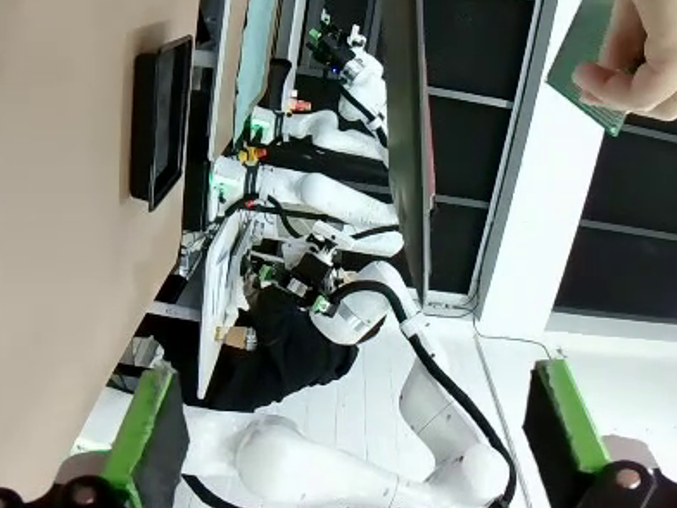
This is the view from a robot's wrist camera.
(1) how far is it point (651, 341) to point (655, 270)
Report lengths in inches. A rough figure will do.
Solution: About 28 inches
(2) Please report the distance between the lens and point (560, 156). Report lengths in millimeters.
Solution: About 4668 millimeters
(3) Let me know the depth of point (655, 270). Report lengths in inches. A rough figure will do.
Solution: About 211 inches
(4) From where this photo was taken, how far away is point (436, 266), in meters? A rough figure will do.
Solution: About 5.47 meters
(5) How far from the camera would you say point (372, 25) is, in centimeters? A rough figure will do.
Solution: About 457 centimeters
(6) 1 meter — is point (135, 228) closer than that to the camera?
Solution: Yes
